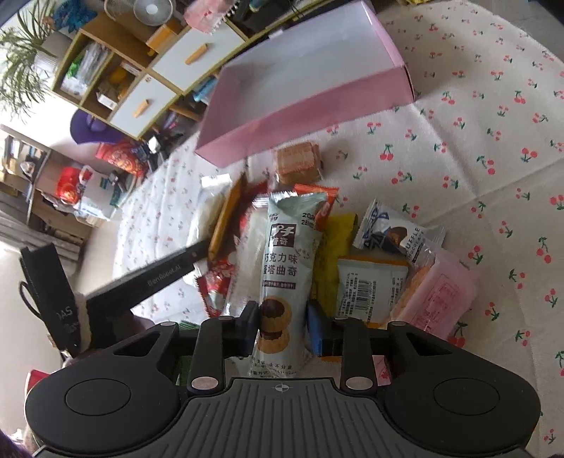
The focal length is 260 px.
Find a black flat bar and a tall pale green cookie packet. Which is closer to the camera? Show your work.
Black flat bar: pixel (154, 275), depth ≈ 18.1 cm
Tall pale green cookie packet: pixel (287, 260), depth ≈ 12.9 cm
Comparison: 12.9 < 18.1
Closer: tall pale green cookie packet
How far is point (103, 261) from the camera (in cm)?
158.0
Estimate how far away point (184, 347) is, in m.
0.083
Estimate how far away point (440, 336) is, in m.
0.127
